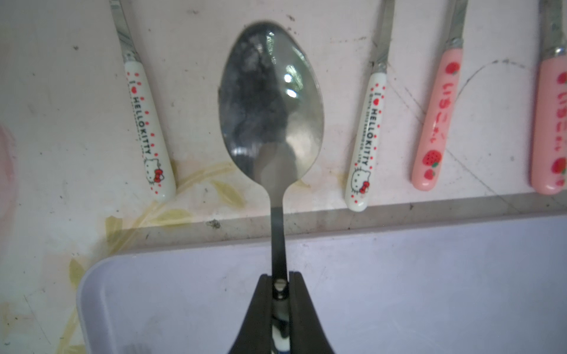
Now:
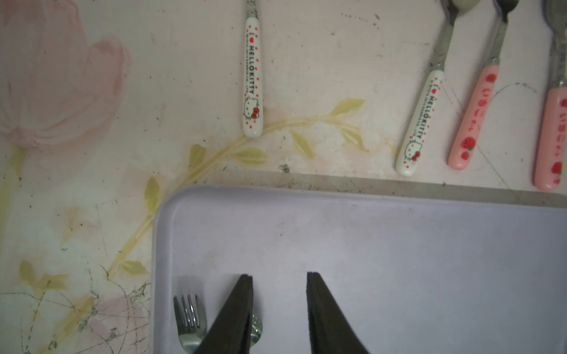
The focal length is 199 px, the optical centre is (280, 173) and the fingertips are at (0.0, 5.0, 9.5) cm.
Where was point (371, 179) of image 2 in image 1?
[319, 216]
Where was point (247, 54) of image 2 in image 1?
[133, 107]
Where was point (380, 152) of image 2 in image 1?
[325, 185]
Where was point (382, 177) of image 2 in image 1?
[332, 211]
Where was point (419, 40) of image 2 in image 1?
[352, 36]
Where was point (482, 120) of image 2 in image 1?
[446, 125]
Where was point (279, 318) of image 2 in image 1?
out of view
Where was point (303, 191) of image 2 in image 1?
[240, 244]
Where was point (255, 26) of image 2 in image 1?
[135, 71]
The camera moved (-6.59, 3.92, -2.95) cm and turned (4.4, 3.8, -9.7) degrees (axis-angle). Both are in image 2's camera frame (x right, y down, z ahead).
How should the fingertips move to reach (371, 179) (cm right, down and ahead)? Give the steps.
In image 1: (319, 216)
Lens distortion: small
With the camera's turn undone = (319, 216) rotated by (-4.4, -3.8, 9.7) degrees = (297, 237)
Disparity in x = 297 - 371 = -74 px
Pixels from centre = 297 - 280 = 17 px
Depth = (focal length × move right - pixels from centre × move ahead) / disparity = (199 × (-6.59) - 17 × (-2.95)) / (-74) = (-1311.41 - (-50.15)) / (-74) = -1261.26 / (-74) = 17.0 cm
Right of the camera = (x - centre x) × depth / focal length = (371 - 280) × 17.0 / 199 = 7.8 cm
Down from the camera = (y - centre y) × depth / focal length = (179 - 173) × 17.0 / 199 = 0.5 cm
From the fingertips = (right, down, depth) - fingertips = (7.8, 0.5, 17.0) - (0.0, 5.0, 9.5) = (7.8, -4.5, 7.5) cm
Between the fingers? no
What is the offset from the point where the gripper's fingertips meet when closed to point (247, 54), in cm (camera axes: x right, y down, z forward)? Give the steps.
In image 1: (133, 107)
Lens distortion: small
With the camera's turn undone = (133, 107) rotated by (-4.4, -3.8, 9.7) degrees = (129, 95)
Disparity in x = 129 - 247 = -118 px
Pixels from centre = 129 - 280 = -151 px
Depth = (focal length × move right - pixels from centre × move ahead) / disparity = (199 × (-6.59) - (-151) × (-2.95)) / (-118) = (-1311.41 - 445.45) / (-118) = -1756.86 / (-118) = 14.9 cm
Right of the camera ≈ -2.5 cm
Down from the camera ≈ -8.4 cm
From the fingertips = (right, down, depth) - fingertips = (-2.5, -8.4, 14.9) - (0.0, 5.0, 9.5) = (-2.5, -13.4, 5.4) cm
Between the fingers? no
